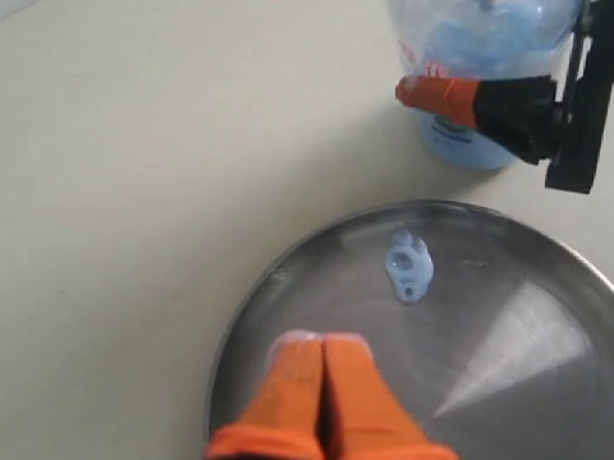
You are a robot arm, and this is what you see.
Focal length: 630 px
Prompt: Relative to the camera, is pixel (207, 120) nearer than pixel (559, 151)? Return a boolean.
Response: False

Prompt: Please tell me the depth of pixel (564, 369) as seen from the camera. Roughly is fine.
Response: Maybe 37 cm.

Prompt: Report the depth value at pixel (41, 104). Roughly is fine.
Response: 48 cm, roughly.

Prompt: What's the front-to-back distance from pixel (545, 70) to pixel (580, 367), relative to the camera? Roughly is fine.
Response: Pixel (580, 367) is 8 cm farther back.

